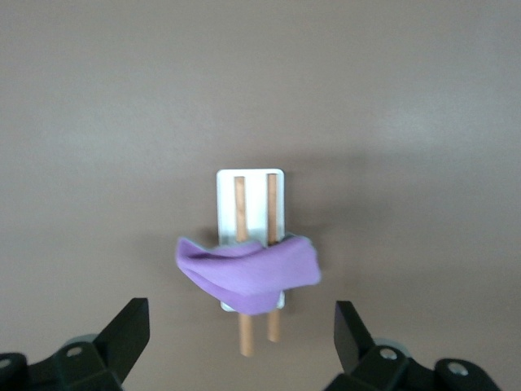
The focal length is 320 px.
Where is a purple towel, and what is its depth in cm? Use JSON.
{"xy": [247, 274], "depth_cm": 38.4}
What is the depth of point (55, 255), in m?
0.513
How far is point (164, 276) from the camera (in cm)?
53.1
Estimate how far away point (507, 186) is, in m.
0.542
